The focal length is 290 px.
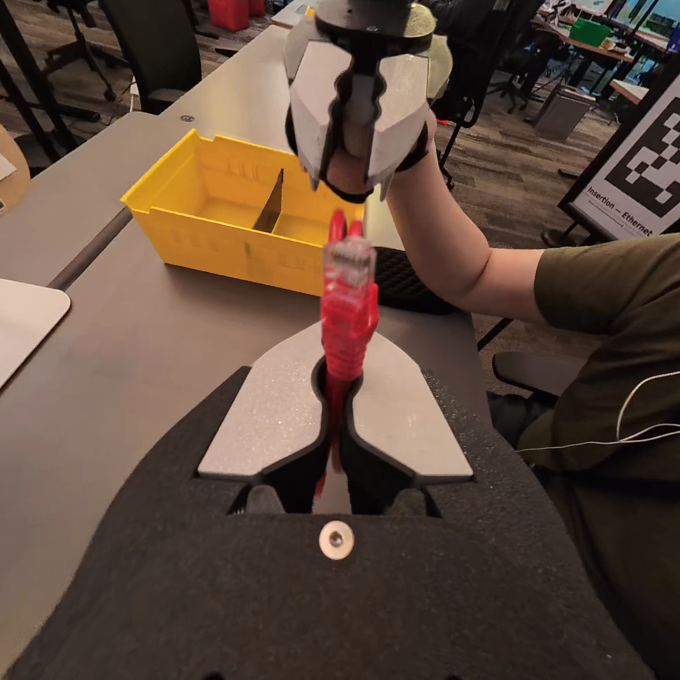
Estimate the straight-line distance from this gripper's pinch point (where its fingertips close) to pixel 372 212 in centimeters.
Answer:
52.4

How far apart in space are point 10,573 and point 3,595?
0.013 m

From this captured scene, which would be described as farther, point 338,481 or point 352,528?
point 338,481

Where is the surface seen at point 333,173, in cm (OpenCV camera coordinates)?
(-0.5, -12.8, 21.9)

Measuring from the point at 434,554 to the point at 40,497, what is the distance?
36.1cm

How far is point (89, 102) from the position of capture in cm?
195.5

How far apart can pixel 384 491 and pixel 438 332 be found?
40.3 centimetres

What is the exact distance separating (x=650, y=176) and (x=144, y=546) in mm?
934

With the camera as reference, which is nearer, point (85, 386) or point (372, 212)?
point (85, 386)

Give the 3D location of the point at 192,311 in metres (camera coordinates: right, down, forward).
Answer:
(-0.198, -0.038, 0.385)

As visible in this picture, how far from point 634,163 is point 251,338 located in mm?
855

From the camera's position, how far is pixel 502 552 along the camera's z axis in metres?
0.048

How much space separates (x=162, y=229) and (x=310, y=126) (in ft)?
1.016

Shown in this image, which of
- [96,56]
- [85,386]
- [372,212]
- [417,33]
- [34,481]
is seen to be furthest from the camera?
[96,56]

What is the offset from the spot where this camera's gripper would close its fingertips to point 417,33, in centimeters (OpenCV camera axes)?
(4.6, -16.7, 2.0)

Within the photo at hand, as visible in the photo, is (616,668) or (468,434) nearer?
(616,668)

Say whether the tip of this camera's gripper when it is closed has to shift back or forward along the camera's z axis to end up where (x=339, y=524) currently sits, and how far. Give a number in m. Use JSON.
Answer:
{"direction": "back", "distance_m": 0.092}

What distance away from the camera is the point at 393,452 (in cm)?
6.8

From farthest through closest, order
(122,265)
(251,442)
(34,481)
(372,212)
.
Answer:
(372,212) > (122,265) > (34,481) > (251,442)

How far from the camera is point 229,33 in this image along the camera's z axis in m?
3.294

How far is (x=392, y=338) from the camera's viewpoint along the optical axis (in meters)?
0.424

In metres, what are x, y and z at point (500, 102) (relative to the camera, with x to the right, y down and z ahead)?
(2.075, -3.080, 3.694)

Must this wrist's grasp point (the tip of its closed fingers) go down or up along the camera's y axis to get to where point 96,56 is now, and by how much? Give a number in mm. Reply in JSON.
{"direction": "up", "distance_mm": 2273}

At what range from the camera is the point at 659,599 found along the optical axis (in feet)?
0.856

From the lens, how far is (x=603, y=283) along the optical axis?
1.080 ft

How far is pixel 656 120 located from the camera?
0.560 m

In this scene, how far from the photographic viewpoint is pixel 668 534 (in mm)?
264
